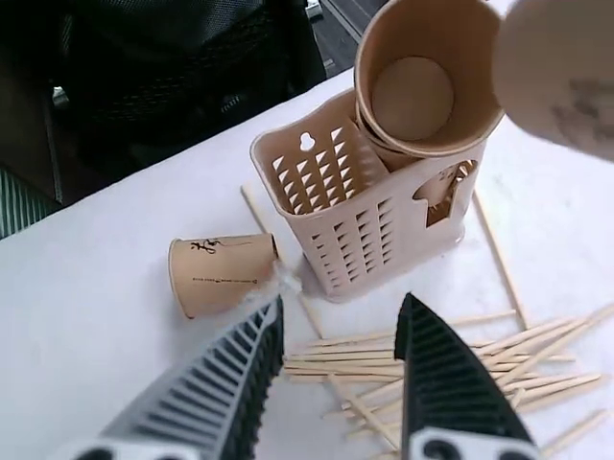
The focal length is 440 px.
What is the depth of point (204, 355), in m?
0.105
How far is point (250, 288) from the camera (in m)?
0.362
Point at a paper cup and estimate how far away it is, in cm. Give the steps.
Pixel: (214, 272)
Edge pixels: (171, 279), (273, 273)
Apparent span = sqrt((273 - 171)^2 + (279 - 273)^2) = 102 px
Physical span ≈ 8.1 cm
Depth = focal length * physical span / apparent span = 440 * 8.1 / 102 = 34.9 cm
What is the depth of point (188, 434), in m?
0.084
